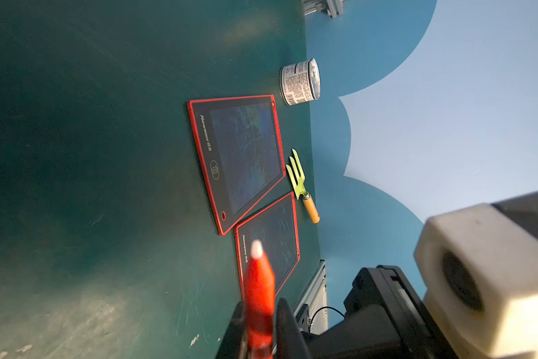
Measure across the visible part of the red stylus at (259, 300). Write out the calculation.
Physical span ≈ 1.0 cm
Edges: (245, 300), (273, 300)
Apparent span = 273 − 245 = 28 px
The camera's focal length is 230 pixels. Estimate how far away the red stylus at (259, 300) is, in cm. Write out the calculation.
Distance = focal length × physical span / apparent span = 230 × 1.0 / 28 = 8.2 cm
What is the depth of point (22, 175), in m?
0.119
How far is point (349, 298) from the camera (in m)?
0.162
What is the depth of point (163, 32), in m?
0.202
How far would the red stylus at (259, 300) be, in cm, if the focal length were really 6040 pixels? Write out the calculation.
Distance = focal length × physical span / apparent span = 6040 × 1.0 / 28 = 215.7 cm
